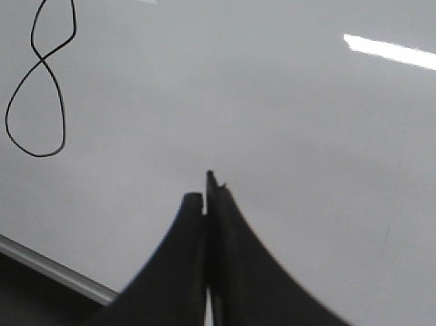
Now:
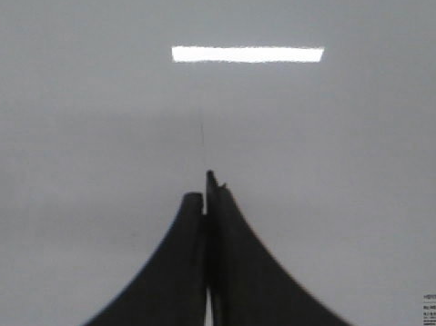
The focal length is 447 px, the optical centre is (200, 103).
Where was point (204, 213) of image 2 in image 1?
on the gripper
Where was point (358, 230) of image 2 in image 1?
out of view
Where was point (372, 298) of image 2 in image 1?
out of view
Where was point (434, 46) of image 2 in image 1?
out of view
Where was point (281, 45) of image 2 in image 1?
out of view
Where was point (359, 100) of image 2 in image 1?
out of view
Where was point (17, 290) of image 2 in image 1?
hidden
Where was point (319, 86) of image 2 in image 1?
out of view
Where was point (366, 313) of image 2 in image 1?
out of view
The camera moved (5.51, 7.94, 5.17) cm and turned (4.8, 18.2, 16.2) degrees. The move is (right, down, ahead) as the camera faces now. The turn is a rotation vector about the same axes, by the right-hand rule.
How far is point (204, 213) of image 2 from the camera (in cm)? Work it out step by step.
Match in image 1: it moves with the camera, so can't triangulate
Estimated depth ≈ 10.1 cm
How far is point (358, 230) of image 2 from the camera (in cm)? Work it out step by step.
Match in image 1: out of view, so can't triangulate
Estimated depth ≈ 29.6 cm
